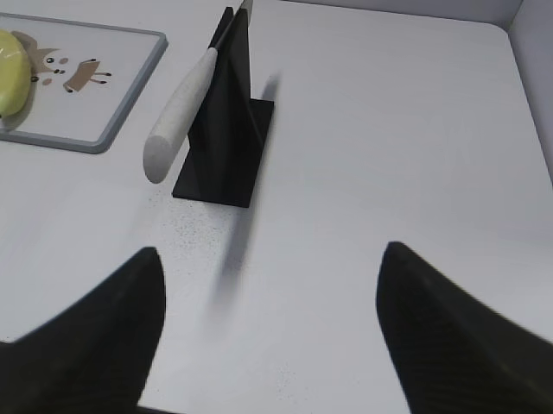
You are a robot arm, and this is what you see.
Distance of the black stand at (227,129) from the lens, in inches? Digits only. 16.1
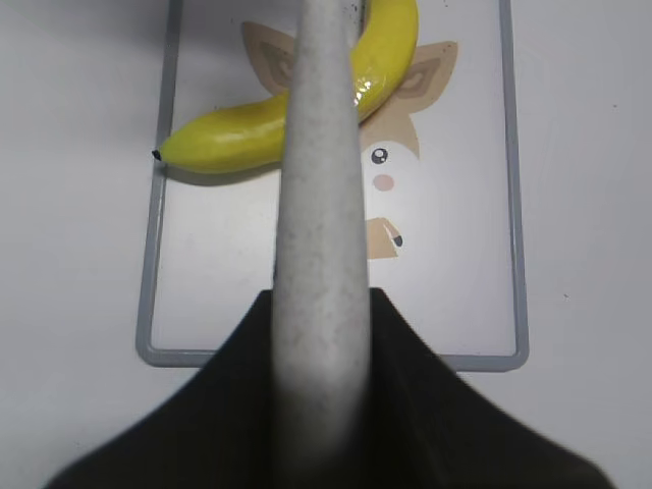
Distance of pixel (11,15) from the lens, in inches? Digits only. 11.9
